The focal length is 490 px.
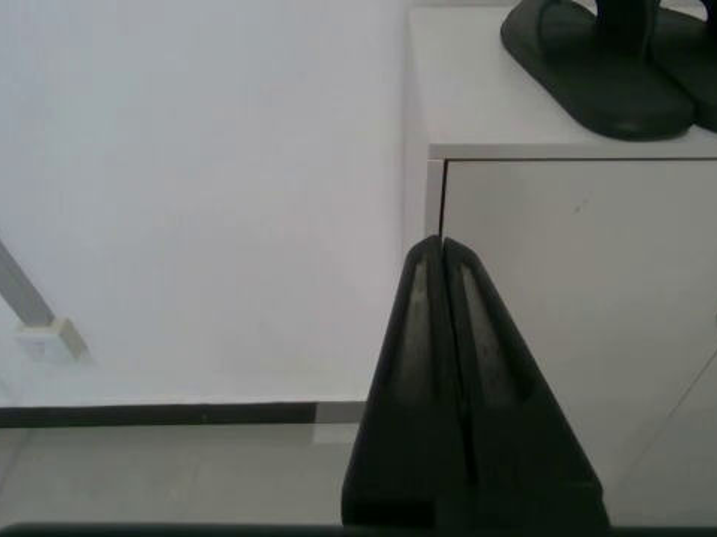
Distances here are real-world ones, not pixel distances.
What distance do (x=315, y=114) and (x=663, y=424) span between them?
425 millimetres

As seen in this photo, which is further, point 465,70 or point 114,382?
point 114,382

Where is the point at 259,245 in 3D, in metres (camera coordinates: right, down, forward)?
(-0.114, -0.026, 0.578)

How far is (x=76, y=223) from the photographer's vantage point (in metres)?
0.56

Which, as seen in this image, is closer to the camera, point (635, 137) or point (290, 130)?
point (635, 137)

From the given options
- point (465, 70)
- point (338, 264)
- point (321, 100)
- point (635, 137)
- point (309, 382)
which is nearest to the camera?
point (635, 137)

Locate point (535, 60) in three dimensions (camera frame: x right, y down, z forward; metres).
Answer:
(0.101, -0.120, 0.274)

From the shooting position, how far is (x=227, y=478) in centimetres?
76.7

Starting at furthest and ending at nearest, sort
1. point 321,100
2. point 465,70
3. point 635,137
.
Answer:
point 321,100 → point 465,70 → point 635,137

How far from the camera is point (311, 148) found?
0.50 m

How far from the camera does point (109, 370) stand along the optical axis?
739 mm

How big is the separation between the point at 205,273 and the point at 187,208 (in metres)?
0.10

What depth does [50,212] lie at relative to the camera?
55.6 cm

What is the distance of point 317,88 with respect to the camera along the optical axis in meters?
0.46

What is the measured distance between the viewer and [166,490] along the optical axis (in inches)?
29.91

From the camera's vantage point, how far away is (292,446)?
31.28 inches

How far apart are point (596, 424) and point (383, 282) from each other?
29.3 centimetres

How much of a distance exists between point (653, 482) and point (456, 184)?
0.45 metres

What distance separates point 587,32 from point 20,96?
1.586ft

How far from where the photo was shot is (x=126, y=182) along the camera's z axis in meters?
0.53

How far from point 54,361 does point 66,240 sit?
21.2cm

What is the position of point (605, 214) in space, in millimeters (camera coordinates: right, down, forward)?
(131, -29, 250)
